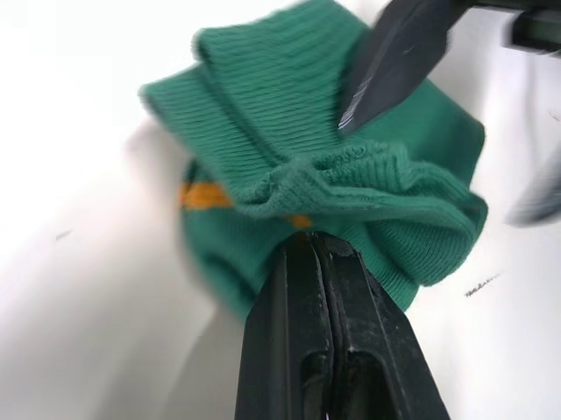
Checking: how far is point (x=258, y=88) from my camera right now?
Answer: About 98 mm from the camera.
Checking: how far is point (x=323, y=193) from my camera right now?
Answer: That's 74 mm.
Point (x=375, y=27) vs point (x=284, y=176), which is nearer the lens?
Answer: Should be point (x=284, y=176).
